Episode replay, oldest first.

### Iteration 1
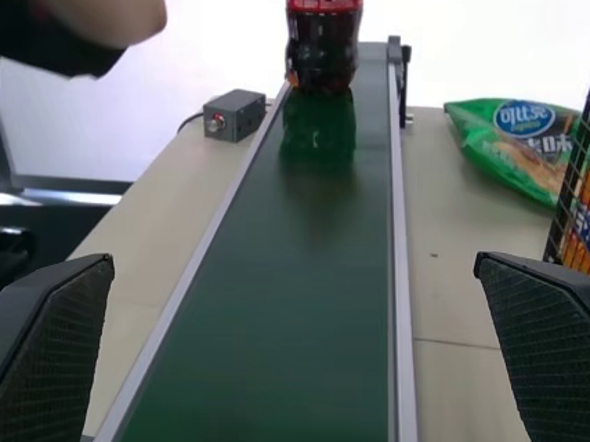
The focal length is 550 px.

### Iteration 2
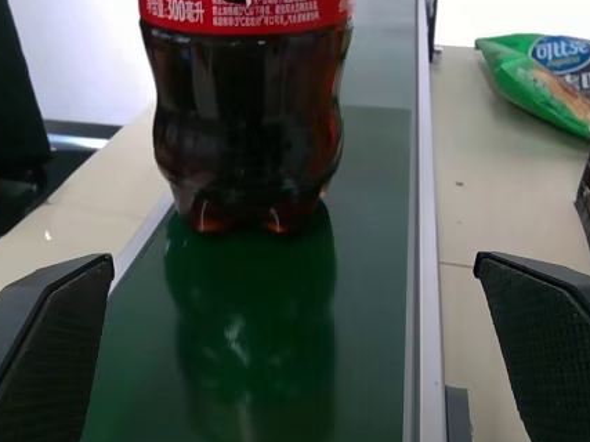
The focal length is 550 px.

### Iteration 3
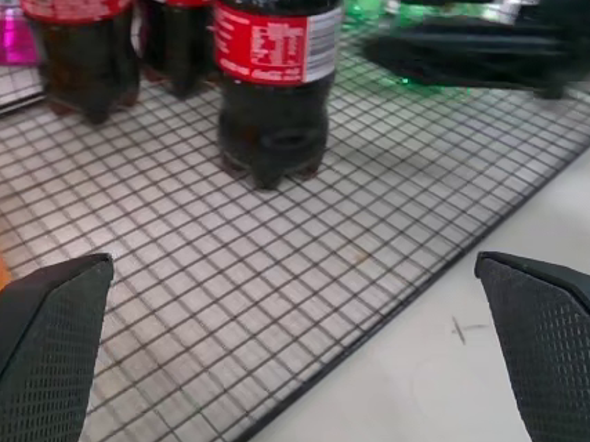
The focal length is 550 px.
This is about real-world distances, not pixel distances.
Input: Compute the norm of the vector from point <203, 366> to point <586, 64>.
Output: approximately 19.4cm
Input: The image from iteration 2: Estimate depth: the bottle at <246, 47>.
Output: approximately 14.2cm
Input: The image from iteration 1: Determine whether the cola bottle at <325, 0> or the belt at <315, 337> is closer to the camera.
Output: the belt
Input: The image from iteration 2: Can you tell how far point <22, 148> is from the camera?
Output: approximately 44.2cm
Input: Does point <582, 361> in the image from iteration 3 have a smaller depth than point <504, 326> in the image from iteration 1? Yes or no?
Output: yes
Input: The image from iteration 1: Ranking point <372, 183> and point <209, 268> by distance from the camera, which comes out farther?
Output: point <372, 183>
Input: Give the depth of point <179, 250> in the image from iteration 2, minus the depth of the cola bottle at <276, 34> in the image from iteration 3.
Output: -6.8cm
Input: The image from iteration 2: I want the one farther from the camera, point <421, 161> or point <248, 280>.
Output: point <421, 161>
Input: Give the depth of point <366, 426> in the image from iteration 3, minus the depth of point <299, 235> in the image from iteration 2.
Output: 3.3cm
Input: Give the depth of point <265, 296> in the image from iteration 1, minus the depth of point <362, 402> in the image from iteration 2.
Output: 9.9cm
